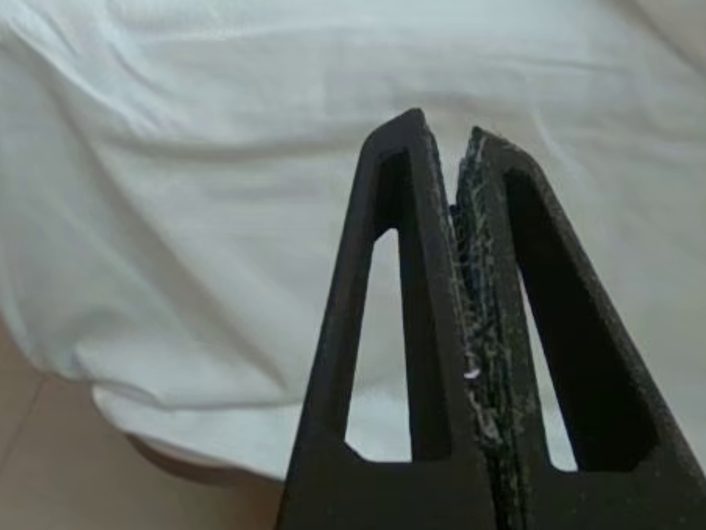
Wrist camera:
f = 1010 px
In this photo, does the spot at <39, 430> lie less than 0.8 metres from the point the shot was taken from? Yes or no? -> no
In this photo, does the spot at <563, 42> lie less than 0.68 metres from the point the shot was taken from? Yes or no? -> yes
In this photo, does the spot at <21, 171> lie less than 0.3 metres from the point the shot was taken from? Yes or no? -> no
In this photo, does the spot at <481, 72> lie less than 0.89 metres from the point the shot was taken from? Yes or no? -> yes
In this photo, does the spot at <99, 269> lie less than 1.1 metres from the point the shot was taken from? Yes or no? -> yes
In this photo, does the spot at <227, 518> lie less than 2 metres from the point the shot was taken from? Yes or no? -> yes
